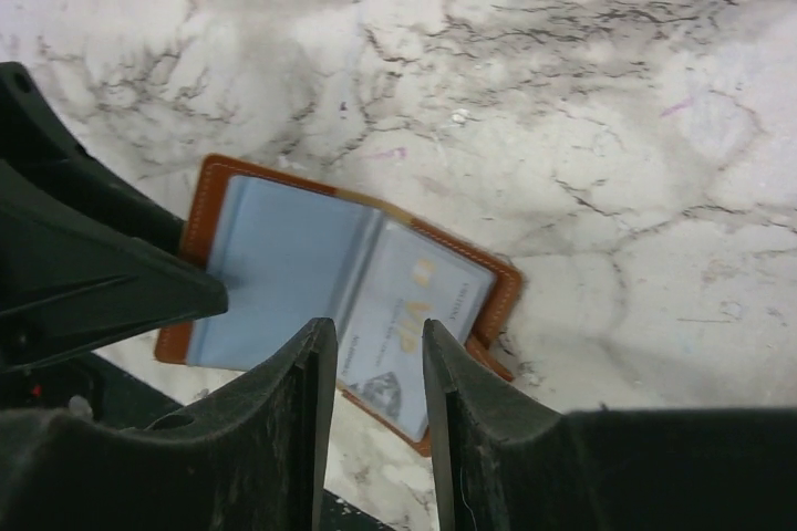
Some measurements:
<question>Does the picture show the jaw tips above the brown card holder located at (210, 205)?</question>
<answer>no</answer>
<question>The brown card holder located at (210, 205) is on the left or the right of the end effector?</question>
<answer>left</answer>
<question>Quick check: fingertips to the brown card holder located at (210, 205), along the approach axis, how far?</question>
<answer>0.066 metres</answer>
